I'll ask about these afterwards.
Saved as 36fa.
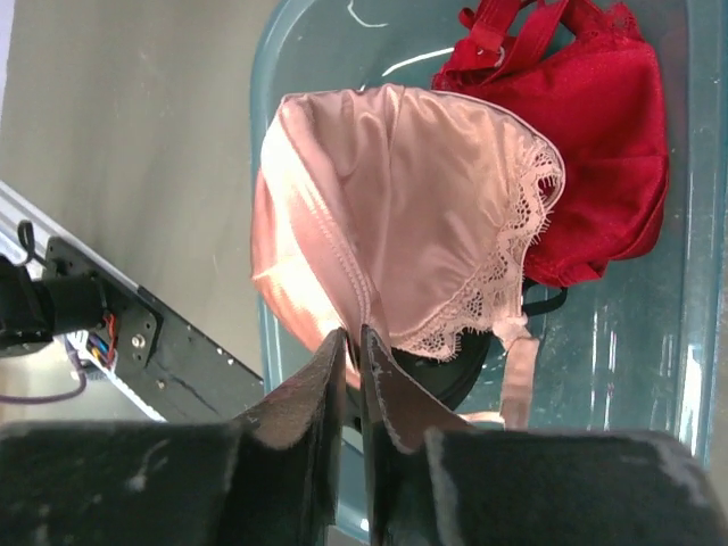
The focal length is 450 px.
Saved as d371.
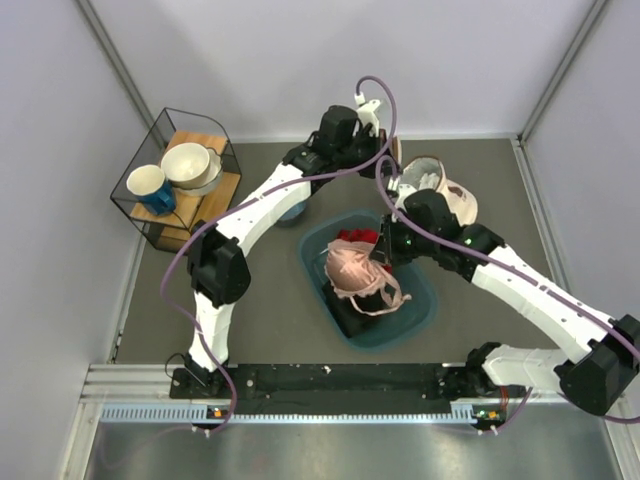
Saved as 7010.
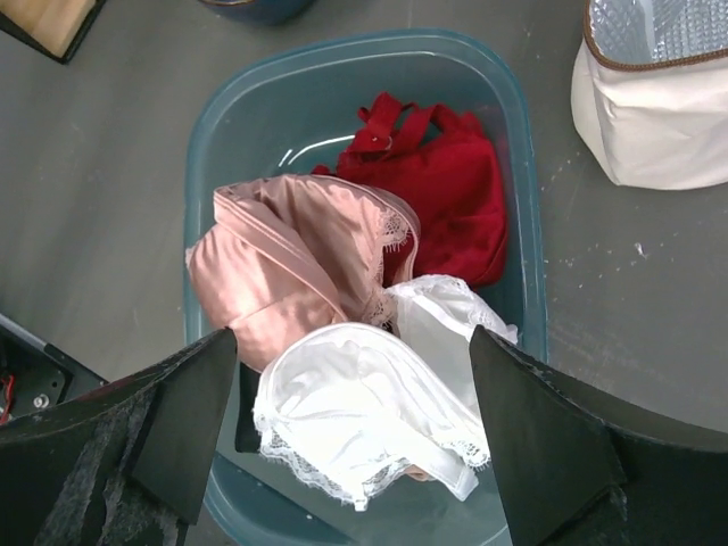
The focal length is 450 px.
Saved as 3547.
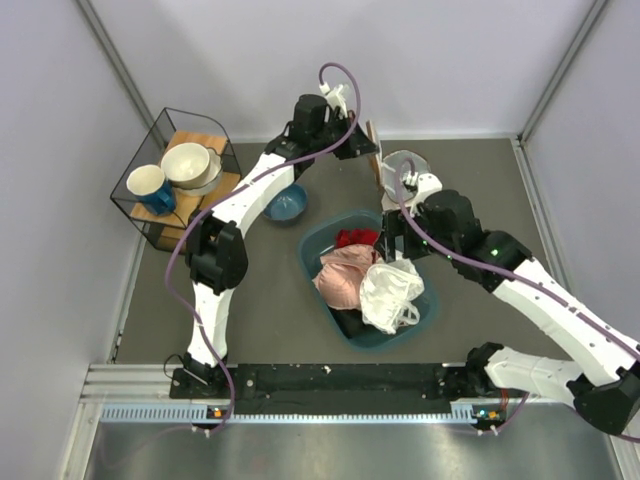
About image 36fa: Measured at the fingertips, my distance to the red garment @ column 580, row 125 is 7.2 inches.
